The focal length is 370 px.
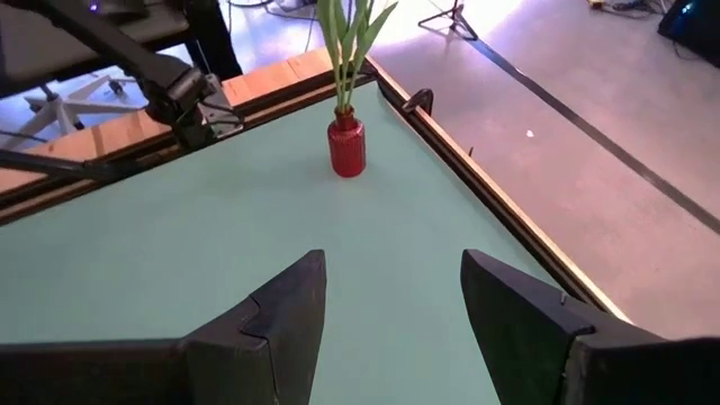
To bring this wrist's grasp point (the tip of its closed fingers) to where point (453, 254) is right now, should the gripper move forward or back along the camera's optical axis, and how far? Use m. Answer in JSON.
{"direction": "forward", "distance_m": 0.436}

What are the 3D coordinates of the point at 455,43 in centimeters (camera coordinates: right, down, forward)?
(56.9, -103.3, 236.5)

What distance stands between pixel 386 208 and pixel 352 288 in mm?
146

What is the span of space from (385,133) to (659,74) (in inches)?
91.99

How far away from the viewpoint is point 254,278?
0.528 meters

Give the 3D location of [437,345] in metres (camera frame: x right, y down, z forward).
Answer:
(0.090, 0.186, 0.472)

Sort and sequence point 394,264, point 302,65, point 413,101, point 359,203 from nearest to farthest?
1. point 394,264
2. point 359,203
3. point 413,101
4. point 302,65

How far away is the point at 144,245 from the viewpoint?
557mm

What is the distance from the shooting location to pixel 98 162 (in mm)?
599

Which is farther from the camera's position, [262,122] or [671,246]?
[671,246]

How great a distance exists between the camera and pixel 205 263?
541 millimetres

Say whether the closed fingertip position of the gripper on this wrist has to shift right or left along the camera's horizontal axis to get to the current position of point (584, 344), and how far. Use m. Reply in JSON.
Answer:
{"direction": "right", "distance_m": 0.024}

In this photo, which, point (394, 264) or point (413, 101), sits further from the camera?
point (413, 101)

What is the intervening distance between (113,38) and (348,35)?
14.30 inches

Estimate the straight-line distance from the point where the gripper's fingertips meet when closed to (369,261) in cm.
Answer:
43.8

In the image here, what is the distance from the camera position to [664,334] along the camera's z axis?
1312mm

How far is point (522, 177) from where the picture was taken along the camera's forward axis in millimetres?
1729

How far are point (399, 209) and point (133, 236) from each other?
1.383ft

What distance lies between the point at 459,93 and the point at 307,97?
1.543m

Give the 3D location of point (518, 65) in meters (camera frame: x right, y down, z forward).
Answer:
(0.920, -0.834, 2.220)

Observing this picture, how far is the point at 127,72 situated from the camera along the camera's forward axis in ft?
1.793

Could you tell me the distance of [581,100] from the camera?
202.9 centimetres

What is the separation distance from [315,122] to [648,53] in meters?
2.559

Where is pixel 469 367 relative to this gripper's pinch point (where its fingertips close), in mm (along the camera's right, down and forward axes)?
(118, 189, 347)

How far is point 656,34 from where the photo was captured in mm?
2393

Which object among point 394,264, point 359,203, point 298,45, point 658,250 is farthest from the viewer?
point 298,45

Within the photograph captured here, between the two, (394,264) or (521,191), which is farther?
(521,191)
